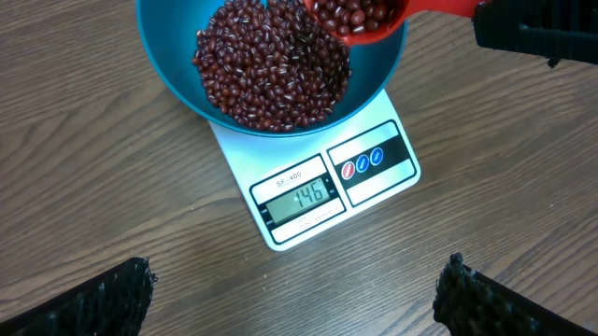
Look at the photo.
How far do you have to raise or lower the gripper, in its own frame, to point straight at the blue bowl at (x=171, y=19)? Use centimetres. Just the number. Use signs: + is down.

-7.4

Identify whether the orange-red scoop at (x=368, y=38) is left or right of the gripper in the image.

right

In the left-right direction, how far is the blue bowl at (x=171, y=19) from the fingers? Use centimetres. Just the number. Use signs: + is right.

-9.0

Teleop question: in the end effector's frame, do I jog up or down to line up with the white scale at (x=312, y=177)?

down

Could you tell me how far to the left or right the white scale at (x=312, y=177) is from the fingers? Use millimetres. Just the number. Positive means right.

+11

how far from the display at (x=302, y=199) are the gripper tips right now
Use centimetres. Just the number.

16.6

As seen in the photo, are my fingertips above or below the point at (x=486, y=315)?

above

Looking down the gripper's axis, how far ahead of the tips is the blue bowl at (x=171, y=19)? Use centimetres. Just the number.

16.4

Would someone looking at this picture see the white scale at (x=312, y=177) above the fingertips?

yes

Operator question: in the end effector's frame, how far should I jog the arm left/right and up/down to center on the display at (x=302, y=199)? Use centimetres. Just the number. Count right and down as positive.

+0.2, +6.6

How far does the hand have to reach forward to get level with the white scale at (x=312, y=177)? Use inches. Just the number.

6.3

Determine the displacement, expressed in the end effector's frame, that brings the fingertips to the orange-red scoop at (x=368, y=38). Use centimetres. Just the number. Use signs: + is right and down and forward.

+3.5, -6.4, +9.4

